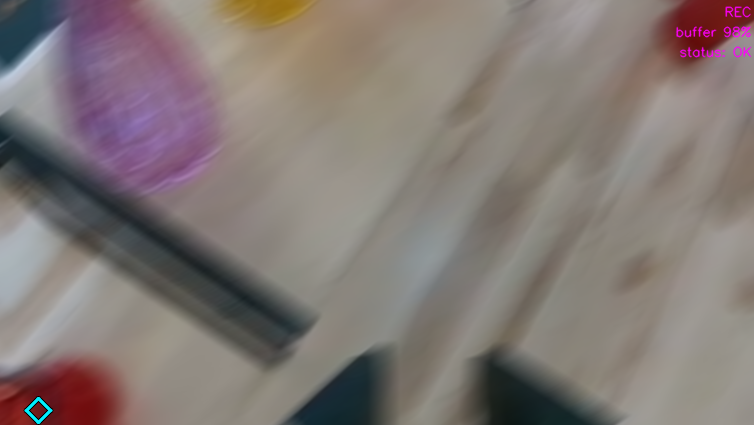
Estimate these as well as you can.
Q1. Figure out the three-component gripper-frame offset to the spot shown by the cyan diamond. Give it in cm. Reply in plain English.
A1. 20.1 centimetres left, 12.0 centimetres down and 17.2 centimetres forward to get there.

